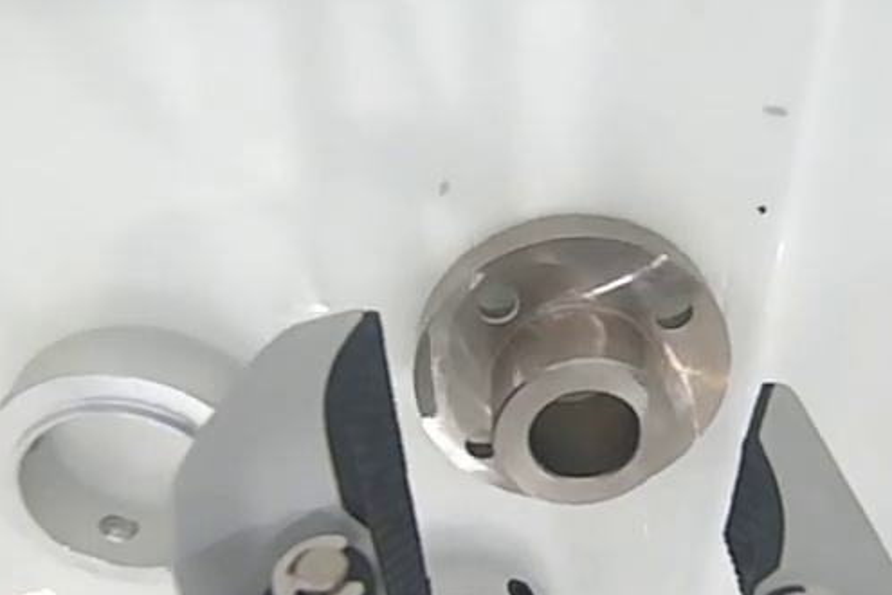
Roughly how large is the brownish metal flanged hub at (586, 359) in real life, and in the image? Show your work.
Actual size: about 5.3 cm
Opposite edges: (413, 359), (730, 359)
Size in the image = 730 - 413 = 317 px
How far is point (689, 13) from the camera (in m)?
0.126
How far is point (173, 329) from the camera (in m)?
0.148
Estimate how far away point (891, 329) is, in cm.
16.3
